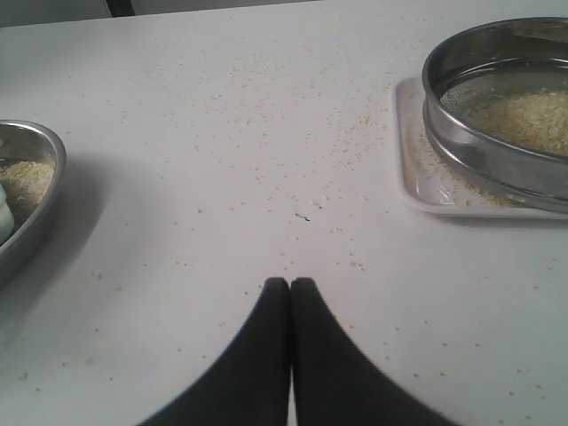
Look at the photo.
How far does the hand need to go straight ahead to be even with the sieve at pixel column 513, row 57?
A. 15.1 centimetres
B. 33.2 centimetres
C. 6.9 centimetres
B. 33.2 centimetres
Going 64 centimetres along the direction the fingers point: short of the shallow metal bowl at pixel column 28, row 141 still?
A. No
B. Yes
A. No
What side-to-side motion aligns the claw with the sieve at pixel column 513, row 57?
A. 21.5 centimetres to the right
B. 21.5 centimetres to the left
A. 21.5 centimetres to the right
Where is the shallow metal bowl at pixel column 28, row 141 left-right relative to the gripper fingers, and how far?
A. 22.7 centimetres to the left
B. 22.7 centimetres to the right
A. 22.7 centimetres to the left
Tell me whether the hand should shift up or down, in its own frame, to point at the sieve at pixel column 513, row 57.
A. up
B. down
A. up
